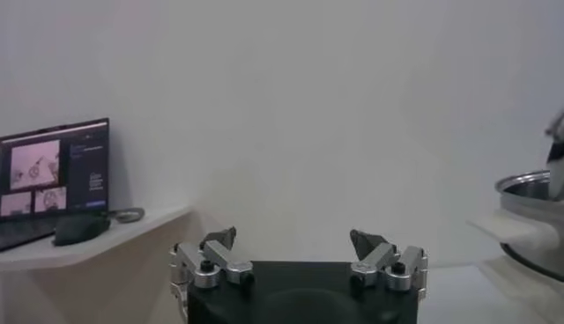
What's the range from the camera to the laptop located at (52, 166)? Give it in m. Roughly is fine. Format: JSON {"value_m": 0.77}
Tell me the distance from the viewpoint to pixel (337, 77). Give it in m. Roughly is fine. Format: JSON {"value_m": 0.66}
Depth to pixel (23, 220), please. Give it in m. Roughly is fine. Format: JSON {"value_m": 0.76}
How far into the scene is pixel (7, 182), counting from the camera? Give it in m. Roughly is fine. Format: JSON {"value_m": 0.79}
